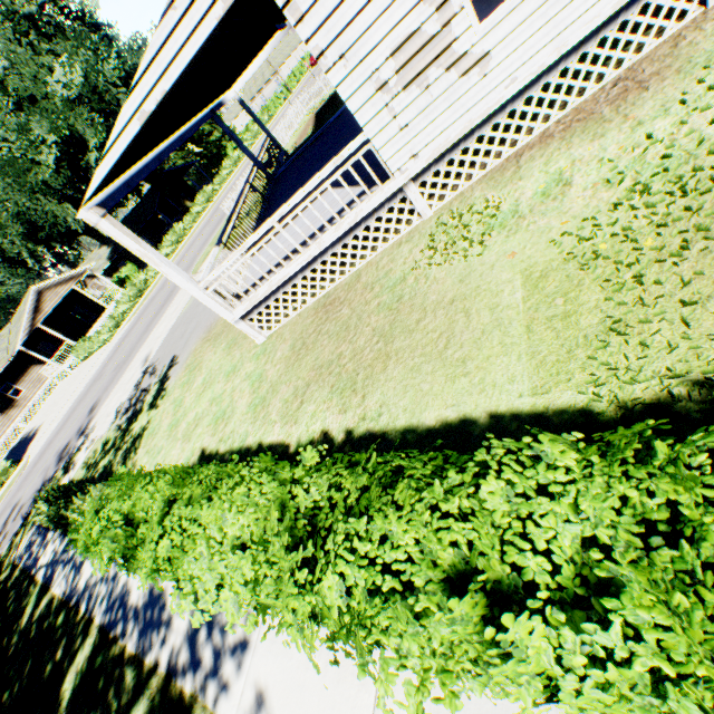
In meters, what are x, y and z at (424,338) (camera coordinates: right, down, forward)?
(1.02, -0.28, 5.38)

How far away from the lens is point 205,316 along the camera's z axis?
47.2 feet

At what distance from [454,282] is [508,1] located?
4091mm

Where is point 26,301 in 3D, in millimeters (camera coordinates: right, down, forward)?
(-30403, -5076, 32812)

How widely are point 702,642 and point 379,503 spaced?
4.73 feet

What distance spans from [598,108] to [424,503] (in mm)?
6998

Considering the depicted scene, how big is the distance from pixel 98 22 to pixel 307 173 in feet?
142

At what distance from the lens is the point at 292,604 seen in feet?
6.70

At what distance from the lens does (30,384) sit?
34.9 metres

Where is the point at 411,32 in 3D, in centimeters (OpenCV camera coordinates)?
(81, -485, 534)

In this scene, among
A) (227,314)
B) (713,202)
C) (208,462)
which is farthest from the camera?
(227,314)

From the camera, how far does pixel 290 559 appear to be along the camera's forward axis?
2434 millimetres

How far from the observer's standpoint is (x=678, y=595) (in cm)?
118

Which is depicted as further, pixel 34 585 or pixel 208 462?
pixel 34 585

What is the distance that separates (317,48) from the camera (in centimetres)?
539

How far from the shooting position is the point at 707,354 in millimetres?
3020

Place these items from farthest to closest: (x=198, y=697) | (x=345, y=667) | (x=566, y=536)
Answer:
(x=198, y=697), (x=345, y=667), (x=566, y=536)

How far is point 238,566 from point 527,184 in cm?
654

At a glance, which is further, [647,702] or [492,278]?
[492,278]

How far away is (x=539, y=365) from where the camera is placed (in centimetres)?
395

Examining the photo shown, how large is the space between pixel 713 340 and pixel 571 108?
17.4 feet

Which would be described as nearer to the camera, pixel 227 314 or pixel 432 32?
pixel 432 32

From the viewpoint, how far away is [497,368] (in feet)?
14.0
